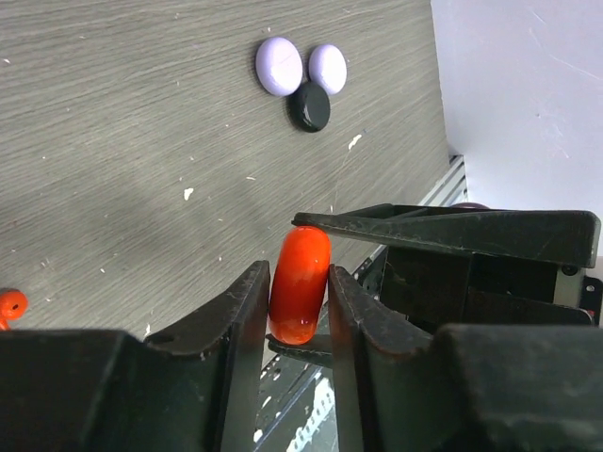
Q1. Tell me the distance from the viewpoint to the spot at pixel 350,309.
A1. ~94 millimeters

Q2. Estimate the real-world distance between the spot at pixel 124,53 and the spot at pixel 49,281.
A2. ~154 millimeters

Q3. What's the z-distance of the spot at pixel 124,53 from the camera?
A3. ~243 millimeters

Q4. Ranking the spot at pixel 283,233 and the spot at pixel 49,281 by distance from the camera, which comes out farther?
A4. The spot at pixel 283,233

Q5. what's the real distance the spot at pixel 16,217 to the spot at pixel 350,309
A5. ~210 millimeters

Q6. For this image, is the spot at pixel 302,164 less than 830 millimeters away from the camera? Return a boolean.
A6. True

